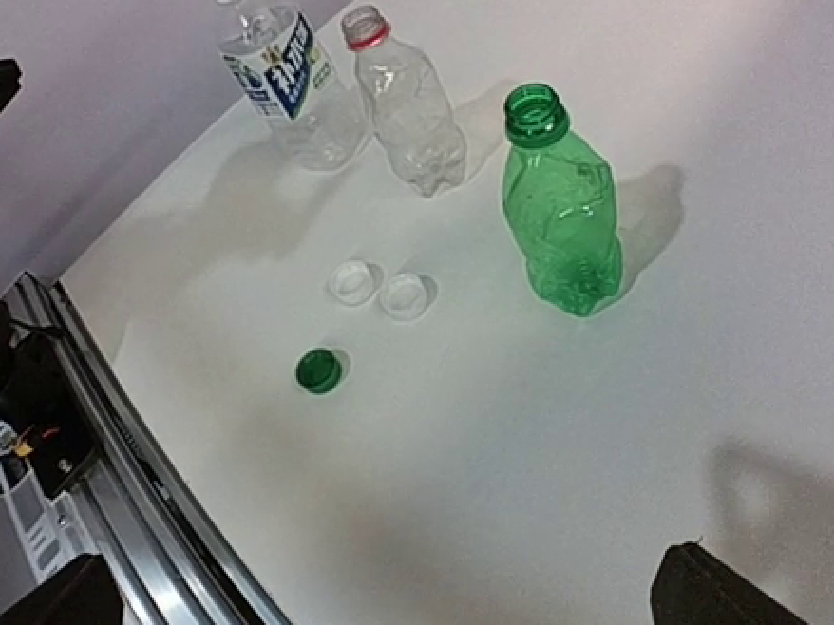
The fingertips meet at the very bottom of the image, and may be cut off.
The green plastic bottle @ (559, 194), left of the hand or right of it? Right
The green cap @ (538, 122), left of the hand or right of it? Right
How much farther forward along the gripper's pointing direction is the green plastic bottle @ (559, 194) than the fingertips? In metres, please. 0.239 m
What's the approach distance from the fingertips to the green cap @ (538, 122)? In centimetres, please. 23.2 cm
